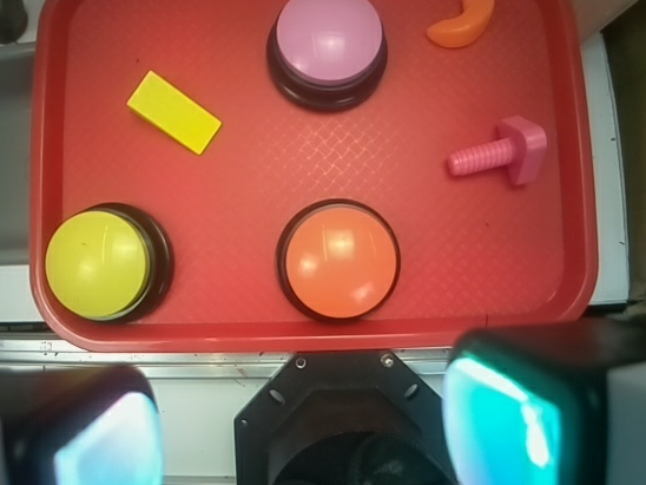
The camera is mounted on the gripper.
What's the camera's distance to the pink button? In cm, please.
25.8 cm
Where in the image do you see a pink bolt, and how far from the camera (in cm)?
(x=502, y=152), 27.2 cm
